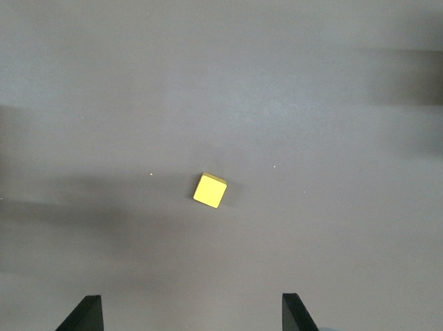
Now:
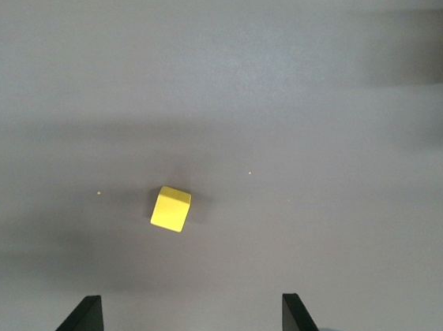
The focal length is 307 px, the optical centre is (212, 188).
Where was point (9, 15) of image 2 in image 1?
[103, 34]
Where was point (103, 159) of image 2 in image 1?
[157, 147]
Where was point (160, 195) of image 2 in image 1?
[203, 176]
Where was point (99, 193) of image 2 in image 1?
[151, 174]
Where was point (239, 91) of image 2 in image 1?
[270, 100]
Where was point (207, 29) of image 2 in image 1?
[249, 53]
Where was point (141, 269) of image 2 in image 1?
[177, 243]
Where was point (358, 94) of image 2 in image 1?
[364, 110]
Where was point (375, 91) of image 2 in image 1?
[377, 108]
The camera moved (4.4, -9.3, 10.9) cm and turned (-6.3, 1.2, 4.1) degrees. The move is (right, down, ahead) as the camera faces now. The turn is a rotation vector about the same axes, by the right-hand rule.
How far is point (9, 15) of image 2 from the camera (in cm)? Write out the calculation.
In image 1: (103, 34)
Lens distortion: small
Without the rotation = (103, 34) rotated by (6.3, -1.2, -4.1) degrees = (76, -3)
Parallax in x = 76 - 9 = 67 px
Pixels from centre = 76 - 212 = -136 px
Depth = (focal length · move right - pixels from centre · move ahead) / parallax = (307 · 4.4 - (-136) · 10.9) / 67 = (1350.8 - (-1482.4)) / 67 = 2833.2 / 67 = 42.3 cm
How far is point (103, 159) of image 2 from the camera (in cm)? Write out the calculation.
In image 1: (157, 147)
Lens distortion: small
Without the rotation = (157, 147) rotated by (6.3, -1.2, -4.1) degrees = (145, 116)
Parallax in y = 116 - 159 = -43 px
Pixels from centre = 116 - 188 = -72 px
Depth = (focal length · move down - pixels from centre · move ahead) / parallax = (307 · (-9.3) - (-72) · 10.9) / (-43) = (-2855.1 - (-784.8)) / (-43) = -2070.3 / (-43) = 48.1 cm
